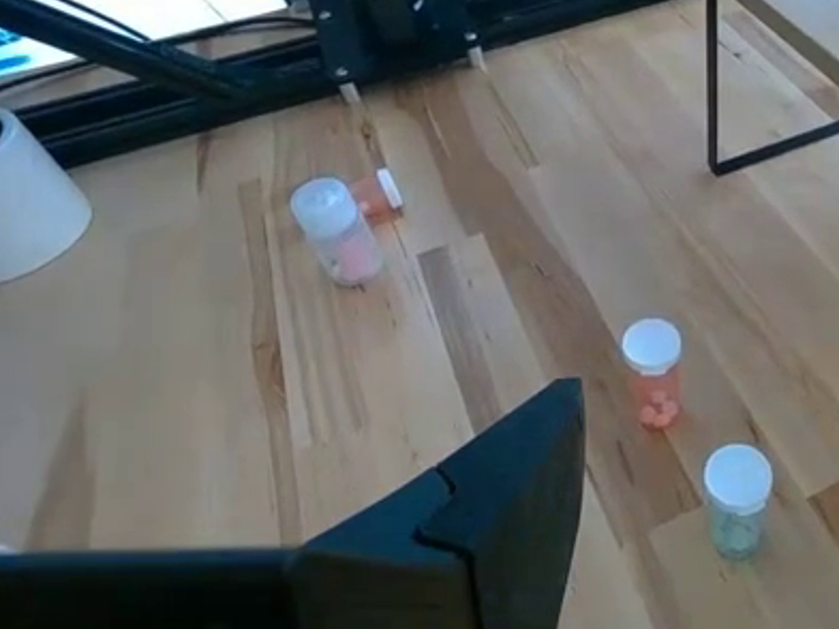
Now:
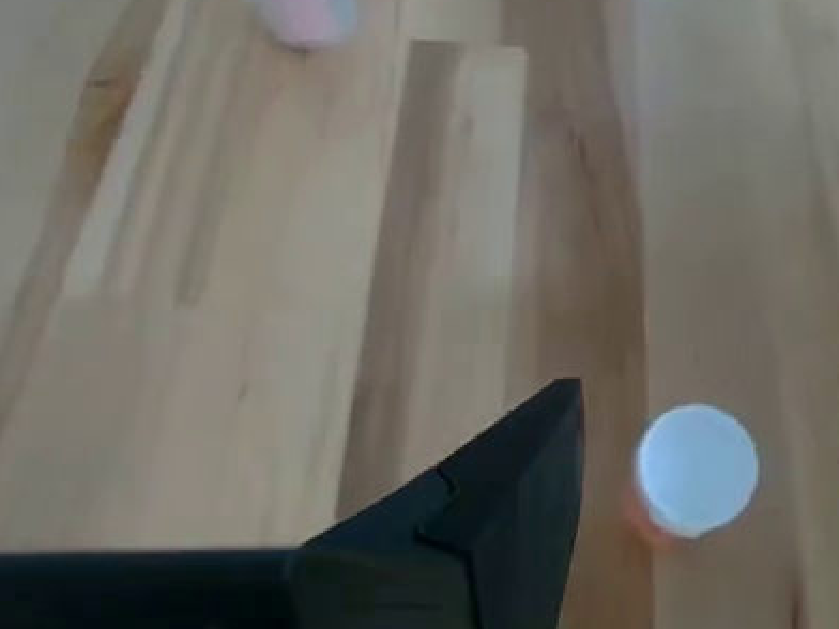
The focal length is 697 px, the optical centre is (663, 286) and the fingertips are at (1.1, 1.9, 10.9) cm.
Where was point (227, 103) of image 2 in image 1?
[333, 327]
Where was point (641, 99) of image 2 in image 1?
[558, 230]
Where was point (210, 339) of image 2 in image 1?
[384, 438]
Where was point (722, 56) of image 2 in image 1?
[593, 190]
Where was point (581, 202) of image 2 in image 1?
[549, 293]
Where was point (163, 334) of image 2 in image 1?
[357, 447]
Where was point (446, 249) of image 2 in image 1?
[488, 347]
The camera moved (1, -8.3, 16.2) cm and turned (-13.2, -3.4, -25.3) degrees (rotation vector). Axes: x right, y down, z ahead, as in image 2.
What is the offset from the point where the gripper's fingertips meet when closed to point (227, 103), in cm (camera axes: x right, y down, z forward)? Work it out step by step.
Same point in image 1: (333, 327)
Lens distortion: small
Without the rotation = (333, 327) rotated by (13.2, 3.4, 25.3) degrees = (420, 32)
Shift in x = 420 - 227 = 193 px
Pixels from centre = 420 - 663 = -243 px
Depth = (focal length * move right - pixels from centre * move ahead) / shift = (697 * 1 - (-243) * 16.2) / 193 = (697 - (-3936.6)) / 193 = 4633.6 / 193 = 24.0 cm
Right of the camera ~ -15.2 cm
Down from the camera ~ -6.4 cm
Offset = (right, down, depth) - fingertips = (-15.2, -6.4, 24.0) - (1.1, 1.9, 10.9) = (-16.3, -8.3, 13.1) cm
Would closing now pinch that exact spot? no
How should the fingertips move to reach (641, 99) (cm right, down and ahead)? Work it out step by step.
Same point in image 1: (558, 230)
Lens distortion: small
Without the rotation = (558, 230) rotated by (13.2, 3.4, 25.3) degrees = (666, 35)
Shift in y = 35 - 99 = -64 px
Pixels from centre = 35 - 286 = -251 px
Depth = (focal length * move down - pixels from centre * move ahead) / shift = (697 * (-8.3) - (-251) * 16.2) / (-64) = (-5785.1 - (-4066.2)) / (-64) = -1718.9 / (-64) = 26.9 cm
Right of the camera = (x - centre x) * depth / focal length = (641 - 663) * 26.9 / 697 = -0.8 cm
Down from the camera = (y - centre y) * depth / focal length = (99 - 286) * 26.9 / 697 = -7.2 cm
Offset = (right, down, depth) - fingertips = (-0.8, -7.2, 26.9) - (1.1, 1.9, 10.9) = (-1.9, -9.1, 16.0) cm
Would closing now pinch that exact spot? no
